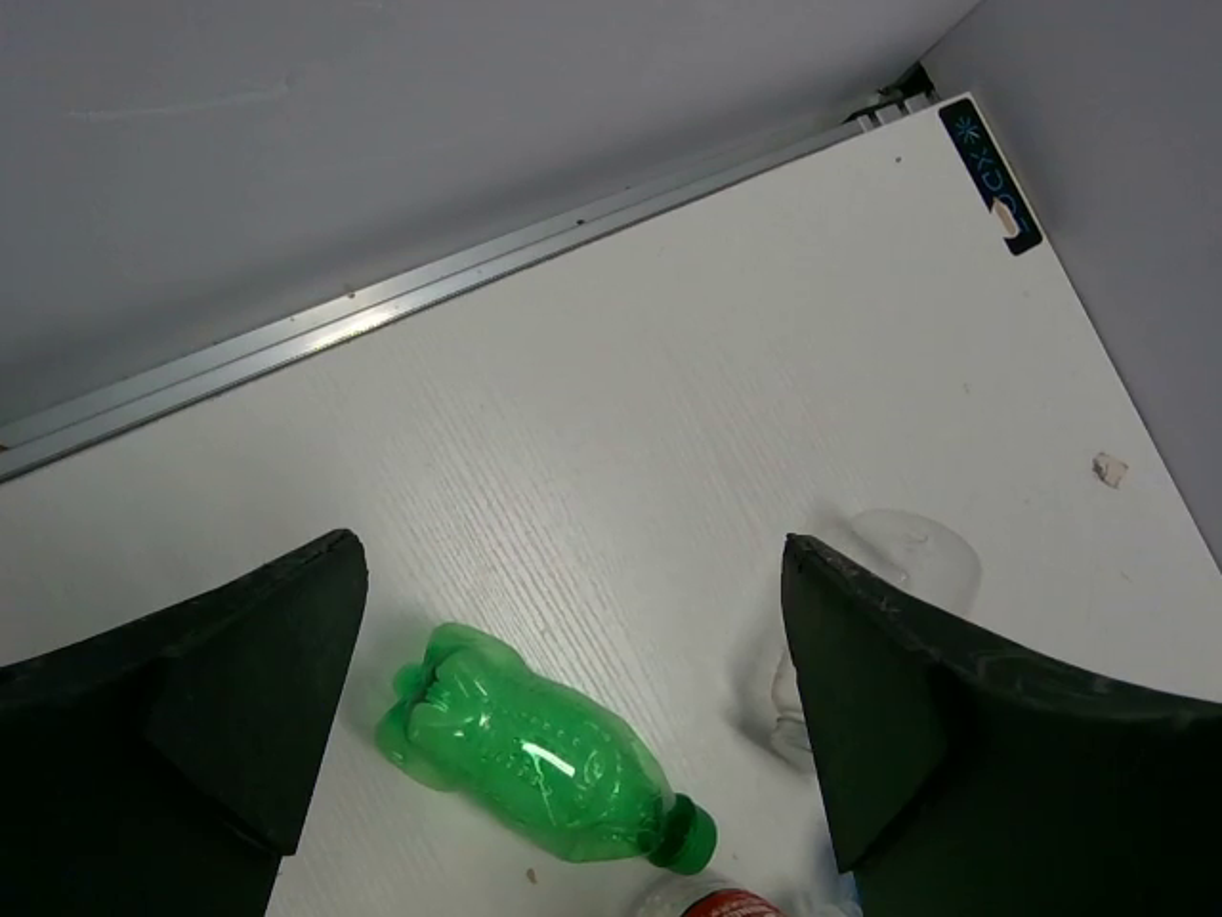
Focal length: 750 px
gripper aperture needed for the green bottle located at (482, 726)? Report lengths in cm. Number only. 5.6
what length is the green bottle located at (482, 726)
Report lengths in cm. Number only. 15.8
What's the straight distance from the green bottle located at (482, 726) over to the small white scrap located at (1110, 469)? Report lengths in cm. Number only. 44.8
